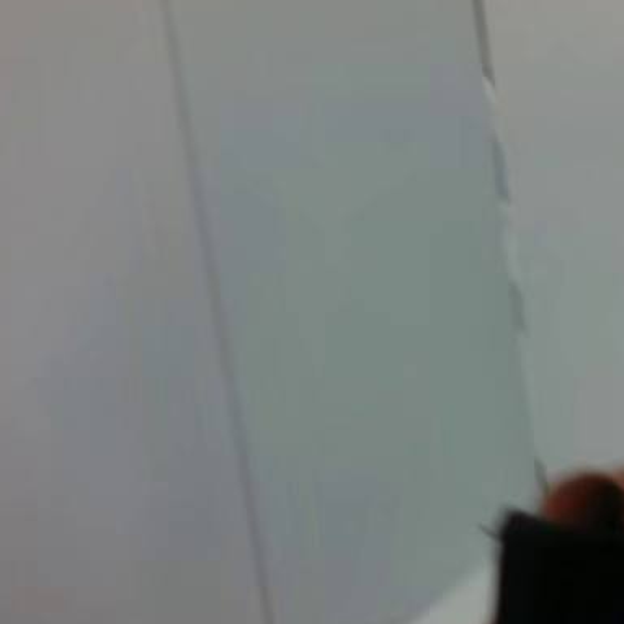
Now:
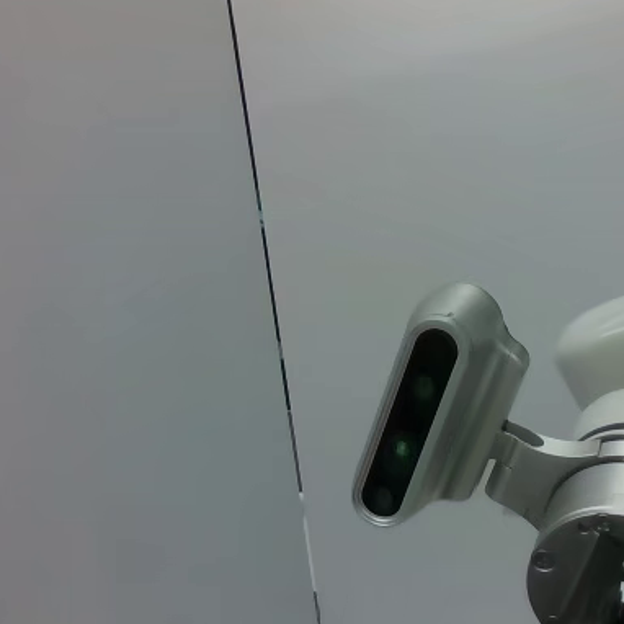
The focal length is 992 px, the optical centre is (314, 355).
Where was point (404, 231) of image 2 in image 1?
out of view
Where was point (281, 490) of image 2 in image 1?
[485, 174]
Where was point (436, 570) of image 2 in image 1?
out of view
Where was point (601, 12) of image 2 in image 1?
out of view
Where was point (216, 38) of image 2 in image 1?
out of view
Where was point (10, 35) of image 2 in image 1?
out of view
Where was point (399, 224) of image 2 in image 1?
out of view
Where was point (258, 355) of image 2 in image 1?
[464, 26]
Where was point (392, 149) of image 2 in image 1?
out of view
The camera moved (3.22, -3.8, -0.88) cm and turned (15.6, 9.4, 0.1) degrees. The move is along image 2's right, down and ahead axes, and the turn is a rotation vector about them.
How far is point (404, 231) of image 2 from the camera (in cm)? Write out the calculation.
Match in image 1: out of view, so can't triangulate
Depth ~ 89.9 cm
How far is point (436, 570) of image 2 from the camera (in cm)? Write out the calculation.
Match in image 1: out of view, so can't triangulate
Depth ~ 86.5 cm
